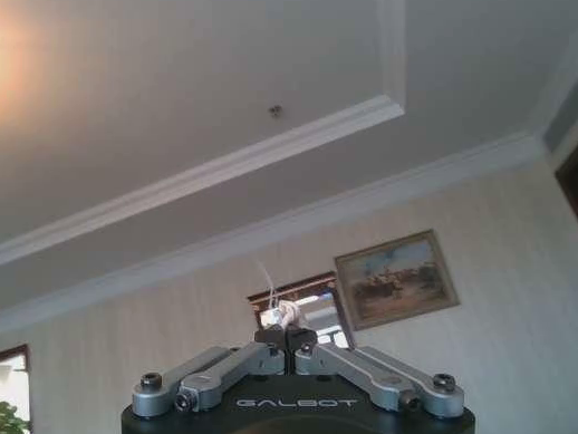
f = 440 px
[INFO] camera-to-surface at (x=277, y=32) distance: 6.7 feet
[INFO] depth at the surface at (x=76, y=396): 12.4 feet
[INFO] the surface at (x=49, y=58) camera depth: 6.0 feet
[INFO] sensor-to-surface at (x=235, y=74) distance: 7.3 feet
